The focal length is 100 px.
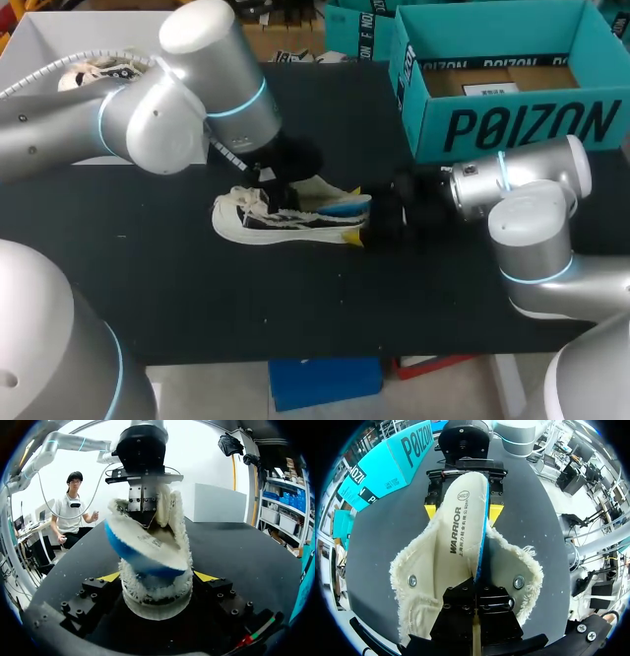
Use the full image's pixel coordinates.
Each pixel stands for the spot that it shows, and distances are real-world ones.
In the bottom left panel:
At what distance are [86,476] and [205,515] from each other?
5.283ft

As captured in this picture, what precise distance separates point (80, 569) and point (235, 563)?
26.7 centimetres

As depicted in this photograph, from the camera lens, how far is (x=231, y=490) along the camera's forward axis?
306 mm

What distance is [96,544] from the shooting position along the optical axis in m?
0.220

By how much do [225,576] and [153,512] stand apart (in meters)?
0.145

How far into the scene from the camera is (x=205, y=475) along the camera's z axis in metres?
1.045

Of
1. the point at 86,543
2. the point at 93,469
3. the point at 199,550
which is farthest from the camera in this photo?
the point at 93,469

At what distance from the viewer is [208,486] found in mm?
301

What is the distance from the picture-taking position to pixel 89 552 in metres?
0.185

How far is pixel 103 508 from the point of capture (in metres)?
1.315

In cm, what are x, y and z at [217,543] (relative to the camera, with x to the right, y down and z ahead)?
(13.5, 1.5, 20.9)

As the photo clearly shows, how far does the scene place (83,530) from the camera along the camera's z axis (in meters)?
1.028

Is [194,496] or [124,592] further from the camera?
[194,496]

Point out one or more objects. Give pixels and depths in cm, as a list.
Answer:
- bright blue underside (139, 560): 5.9 cm

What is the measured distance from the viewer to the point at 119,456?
0.108 m

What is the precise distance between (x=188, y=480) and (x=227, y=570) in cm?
131.3

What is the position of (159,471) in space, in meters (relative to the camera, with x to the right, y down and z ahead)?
(0.002, -0.108, 0.145)

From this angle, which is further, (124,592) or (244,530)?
(244,530)
